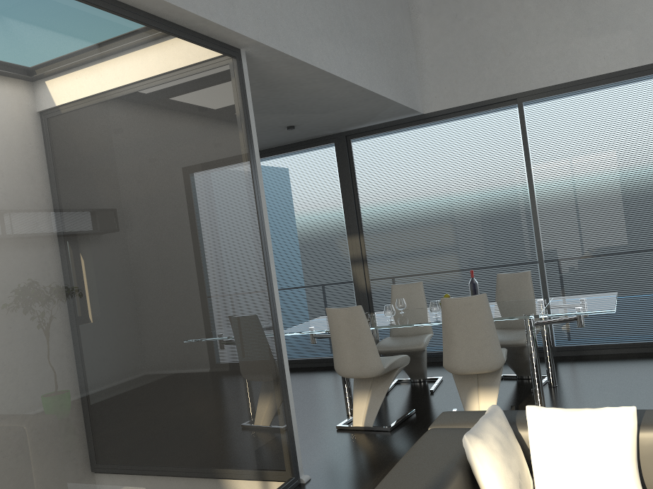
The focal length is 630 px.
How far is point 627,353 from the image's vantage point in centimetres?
603

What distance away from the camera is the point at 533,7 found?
624 cm

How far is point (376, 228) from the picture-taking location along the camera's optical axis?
7131mm

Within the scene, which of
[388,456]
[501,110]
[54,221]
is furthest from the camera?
[501,110]

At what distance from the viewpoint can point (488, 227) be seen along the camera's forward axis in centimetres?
658

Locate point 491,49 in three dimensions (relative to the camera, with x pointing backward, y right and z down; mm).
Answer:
(-6436, 1689, -2002)

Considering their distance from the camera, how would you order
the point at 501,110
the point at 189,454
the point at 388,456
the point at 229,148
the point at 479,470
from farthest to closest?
the point at 501,110
the point at 388,456
the point at 229,148
the point at 189,454
the point at 479,470

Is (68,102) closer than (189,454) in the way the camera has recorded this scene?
Yes

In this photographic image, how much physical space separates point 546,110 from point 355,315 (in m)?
3.14

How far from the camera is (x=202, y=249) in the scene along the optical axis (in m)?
3.29

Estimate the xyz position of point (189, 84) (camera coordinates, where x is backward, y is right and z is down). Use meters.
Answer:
(-3.37, -0.73, -0.85)

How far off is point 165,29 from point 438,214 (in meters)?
4.18

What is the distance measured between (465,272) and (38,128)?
5027 millimetres

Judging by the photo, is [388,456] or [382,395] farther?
[382,395]

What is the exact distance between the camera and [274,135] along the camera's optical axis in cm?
685

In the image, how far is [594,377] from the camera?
533 centimetres

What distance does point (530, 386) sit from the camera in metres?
5.32

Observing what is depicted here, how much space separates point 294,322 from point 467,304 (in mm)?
3627

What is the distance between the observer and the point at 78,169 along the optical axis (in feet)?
8.57

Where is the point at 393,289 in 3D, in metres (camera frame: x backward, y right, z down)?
(-6.17, 0.66, 0.44)

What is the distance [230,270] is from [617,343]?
14.2ft

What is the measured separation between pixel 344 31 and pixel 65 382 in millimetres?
3605

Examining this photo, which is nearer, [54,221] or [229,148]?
[54,221]
